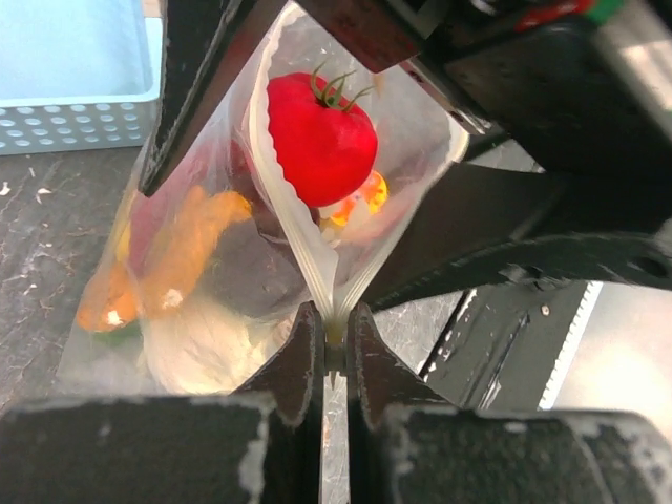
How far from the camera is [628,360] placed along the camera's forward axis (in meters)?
0.47

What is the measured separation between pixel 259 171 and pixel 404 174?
0.911ft

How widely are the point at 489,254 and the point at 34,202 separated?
34.7cm

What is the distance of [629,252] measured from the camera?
0.09 m

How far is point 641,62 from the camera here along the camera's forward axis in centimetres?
7.0

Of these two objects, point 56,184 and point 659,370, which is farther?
point 659,370

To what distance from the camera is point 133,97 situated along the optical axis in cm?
29.6

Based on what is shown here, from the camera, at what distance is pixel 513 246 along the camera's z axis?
0.11 metres

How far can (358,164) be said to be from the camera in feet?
0.80

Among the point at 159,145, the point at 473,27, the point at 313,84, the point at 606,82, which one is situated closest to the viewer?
the point at 606,82

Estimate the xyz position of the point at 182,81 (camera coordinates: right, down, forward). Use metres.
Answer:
(-0.037, -0.041, 0.110)

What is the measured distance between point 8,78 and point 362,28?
1.168 ft

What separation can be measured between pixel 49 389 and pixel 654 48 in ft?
1.21

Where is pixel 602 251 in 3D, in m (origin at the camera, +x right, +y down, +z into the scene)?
(0.057, 0.000, 0.096)

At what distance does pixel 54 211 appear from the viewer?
342 mm

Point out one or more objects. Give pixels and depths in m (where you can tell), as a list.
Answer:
- red tomato (320, 137): 0.226 m
- white egg (196, 352)
- orange carrot (175, 252)
- zipper (296, 231): 0.147 m

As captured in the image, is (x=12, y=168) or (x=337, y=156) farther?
(x=12, y=168)

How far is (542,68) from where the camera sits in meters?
0.08
